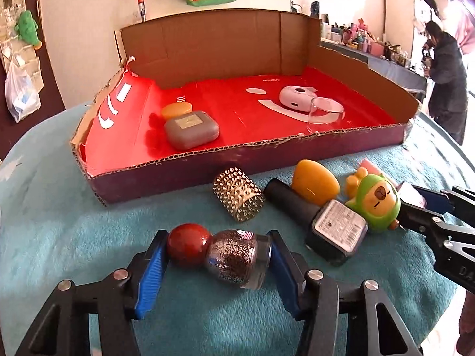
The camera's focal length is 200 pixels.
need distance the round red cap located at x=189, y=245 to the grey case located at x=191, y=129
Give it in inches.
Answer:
The distance separating the round red cap and the grey case is roughly 5 in.
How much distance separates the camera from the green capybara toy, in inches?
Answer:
From where the picture was taken, the green capybara toy is about 4 in away.
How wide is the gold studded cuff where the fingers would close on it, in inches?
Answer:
The gold studded cuff is approximately 1 in in width.
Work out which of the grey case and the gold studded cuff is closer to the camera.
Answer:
In the depth comparison of the grey case and the gold studded cuff, the closer one is the gold studded cuff.
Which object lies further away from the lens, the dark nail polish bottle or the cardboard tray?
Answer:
Of the pair the dark nail polish bottle and the cardboard tray, the one farther out is the cardboard tray.
